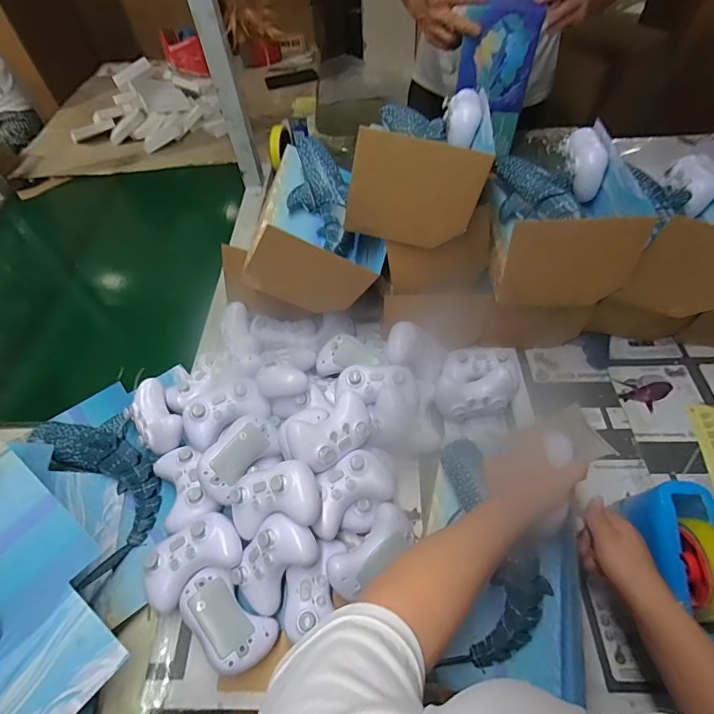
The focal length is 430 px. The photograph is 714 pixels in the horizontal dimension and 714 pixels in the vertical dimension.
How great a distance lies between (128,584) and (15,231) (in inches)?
43.01

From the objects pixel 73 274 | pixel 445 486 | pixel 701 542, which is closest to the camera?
pixel 701 542

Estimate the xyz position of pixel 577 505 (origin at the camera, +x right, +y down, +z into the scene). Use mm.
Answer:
(232, 156, 450)

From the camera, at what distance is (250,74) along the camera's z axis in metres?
1.46

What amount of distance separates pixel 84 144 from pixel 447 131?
44.81 inches

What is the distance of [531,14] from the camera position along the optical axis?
770 millimetres

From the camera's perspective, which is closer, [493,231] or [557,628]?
[557,628]

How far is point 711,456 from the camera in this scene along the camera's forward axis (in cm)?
59.0

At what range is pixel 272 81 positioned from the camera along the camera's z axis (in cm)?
144.6

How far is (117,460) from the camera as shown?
559mm

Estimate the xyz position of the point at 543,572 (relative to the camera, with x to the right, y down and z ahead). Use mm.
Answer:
(203, 235, 464)

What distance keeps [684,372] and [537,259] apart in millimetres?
357

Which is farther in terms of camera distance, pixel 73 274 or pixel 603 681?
pixel 73 274

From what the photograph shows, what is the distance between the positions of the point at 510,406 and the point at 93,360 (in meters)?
1.36

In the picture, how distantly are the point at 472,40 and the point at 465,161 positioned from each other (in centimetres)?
50.7

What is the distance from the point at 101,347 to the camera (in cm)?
147.5

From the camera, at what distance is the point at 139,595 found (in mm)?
502

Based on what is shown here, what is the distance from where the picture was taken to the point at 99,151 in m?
1.20

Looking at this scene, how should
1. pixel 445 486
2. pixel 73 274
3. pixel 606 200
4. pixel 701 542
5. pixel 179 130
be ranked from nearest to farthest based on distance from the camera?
pixel 701 542
pixel 445 486
pixel 606 200
pixel 179 130
pixel 73 274

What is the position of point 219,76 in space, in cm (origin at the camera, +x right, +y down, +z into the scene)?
(-27.1, -55.2, 83.8)

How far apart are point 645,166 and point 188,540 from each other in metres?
1.24

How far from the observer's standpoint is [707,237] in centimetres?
48.3

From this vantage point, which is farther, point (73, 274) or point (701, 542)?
point (73, 274)
